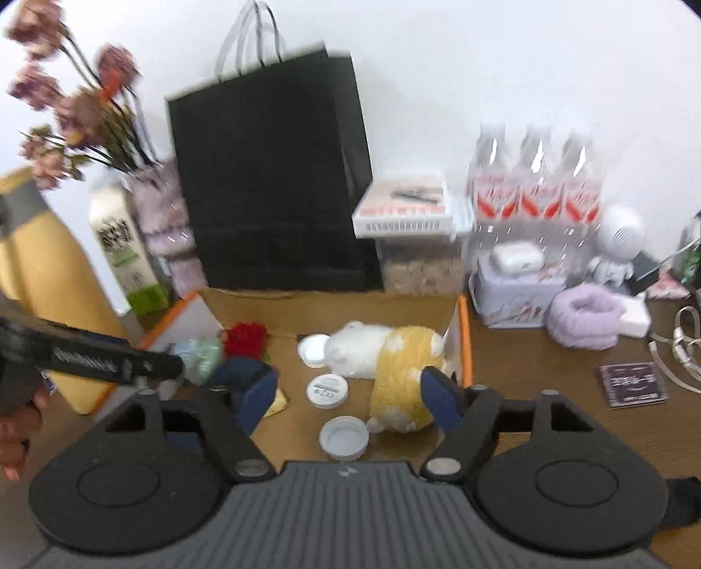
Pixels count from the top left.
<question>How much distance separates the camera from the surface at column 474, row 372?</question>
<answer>approximately 31cm</answer>
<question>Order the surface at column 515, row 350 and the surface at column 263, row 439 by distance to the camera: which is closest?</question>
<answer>the surface at column 263, row 439</answer>
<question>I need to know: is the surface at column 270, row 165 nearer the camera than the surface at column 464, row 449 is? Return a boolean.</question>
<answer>false</answer>
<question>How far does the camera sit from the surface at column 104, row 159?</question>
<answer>approximately 38cm</answer>
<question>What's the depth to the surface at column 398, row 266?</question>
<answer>approximately 37cm</answer>
